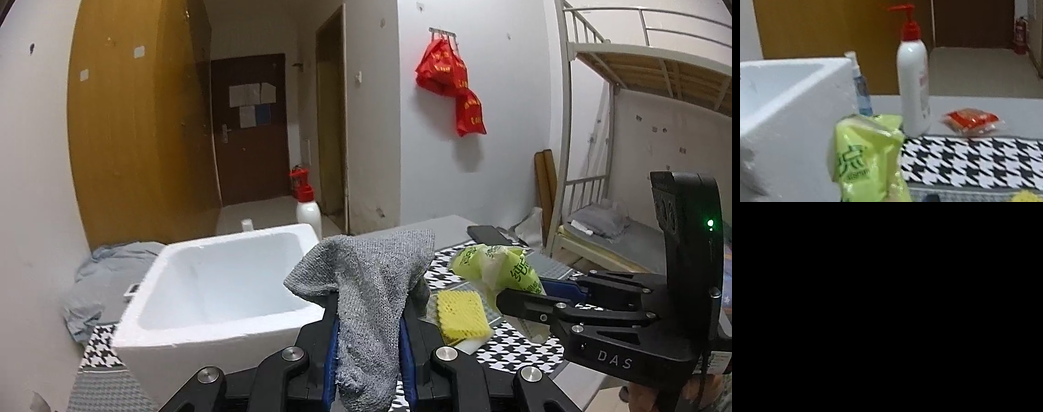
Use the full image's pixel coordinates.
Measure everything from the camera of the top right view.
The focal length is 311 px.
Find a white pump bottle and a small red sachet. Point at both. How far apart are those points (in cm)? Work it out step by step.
White pump bottle: at (914, 87), depth ≈ 44.7 cm
Small red sachet: at (973, 120), depth ≈ 46.8 cm
Difference in the image plane ≈ 10.5 cm
Depth difference = 46.8 - 44.7 = 2.1 cm
Straight-line distance = sqrt(difference in the image plane^2 + depth difference^2) = sqrt(10.5^2 + 2.1^2) = 10.7 cm
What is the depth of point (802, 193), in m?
0.258
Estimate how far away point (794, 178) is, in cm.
24.5
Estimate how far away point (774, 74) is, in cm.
35.4
